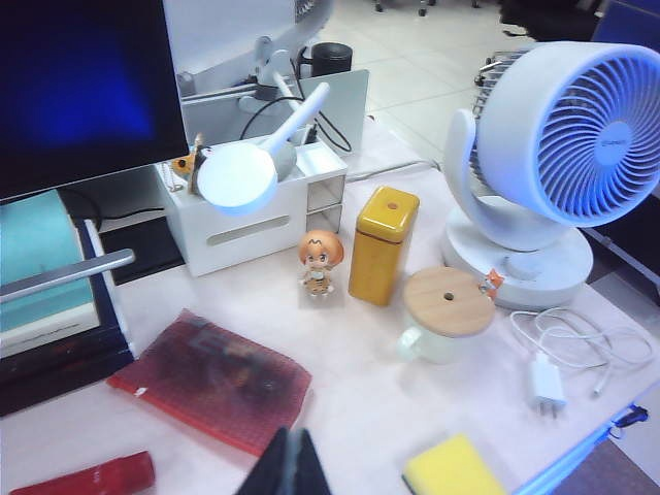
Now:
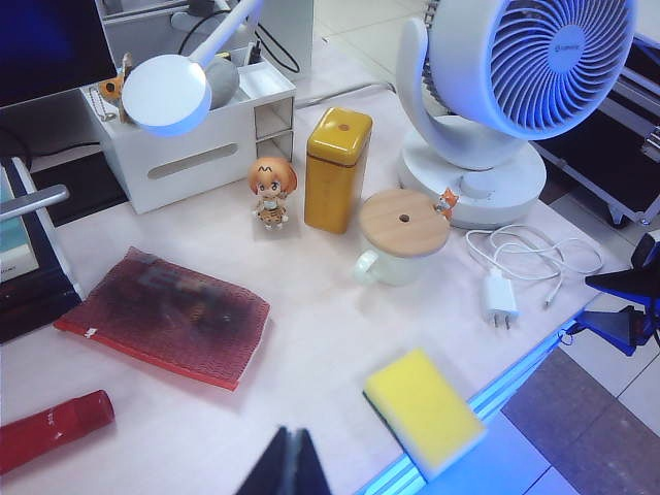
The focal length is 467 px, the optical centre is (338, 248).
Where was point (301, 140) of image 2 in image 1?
[350, 214]
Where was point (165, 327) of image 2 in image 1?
[210, 391]
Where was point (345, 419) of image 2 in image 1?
out of view
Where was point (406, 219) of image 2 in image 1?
[451, 297]
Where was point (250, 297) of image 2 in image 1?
[293, 367]
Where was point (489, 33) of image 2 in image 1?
[537, 128]
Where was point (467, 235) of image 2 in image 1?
[512, 316]
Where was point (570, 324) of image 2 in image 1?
[620, 416]
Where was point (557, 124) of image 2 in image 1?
[604, 213]
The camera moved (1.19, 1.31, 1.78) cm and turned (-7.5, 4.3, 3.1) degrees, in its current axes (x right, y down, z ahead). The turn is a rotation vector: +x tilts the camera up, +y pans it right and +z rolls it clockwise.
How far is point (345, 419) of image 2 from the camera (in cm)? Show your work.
Match in image 1: out of view, so can't triangulate
Depth by eye ≈ 45.8 cm
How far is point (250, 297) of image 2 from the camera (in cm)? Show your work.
Match in image 1: (293, 367)
Lens distortion: small
With the camera's turn undone = (293, 367) rotated by (7.5, -4.3, -3.1) degrees = (264, 308)
Parallax in x = 264 - 250 = 14 px
Pixels from centre = 264 - 338 = -74 px
Depth = (focal length × move right - pixels from centre × move ahead) / parallax = (467 × 1.19 - (-74) × 1.78) / 14 = (555.73 - (-131.72)) / 14 = 687.45 / 14 = 49.1 cm
